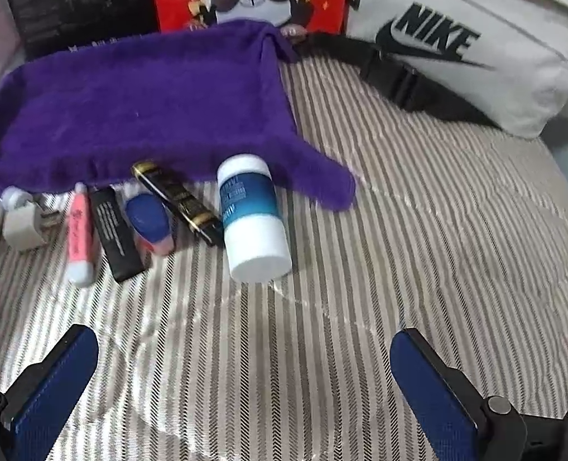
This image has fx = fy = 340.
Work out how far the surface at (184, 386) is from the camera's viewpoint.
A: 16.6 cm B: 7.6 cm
A
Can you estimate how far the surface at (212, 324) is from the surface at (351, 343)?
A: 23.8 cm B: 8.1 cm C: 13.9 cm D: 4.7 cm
B
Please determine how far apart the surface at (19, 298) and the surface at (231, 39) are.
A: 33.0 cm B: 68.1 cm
A
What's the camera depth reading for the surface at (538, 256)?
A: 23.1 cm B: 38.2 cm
A
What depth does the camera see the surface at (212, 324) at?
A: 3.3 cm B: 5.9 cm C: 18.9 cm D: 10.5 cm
C
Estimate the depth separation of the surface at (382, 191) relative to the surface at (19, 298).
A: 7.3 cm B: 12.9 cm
A
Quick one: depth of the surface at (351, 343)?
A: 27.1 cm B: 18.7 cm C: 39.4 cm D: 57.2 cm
B
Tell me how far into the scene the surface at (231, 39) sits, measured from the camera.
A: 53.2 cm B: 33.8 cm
B
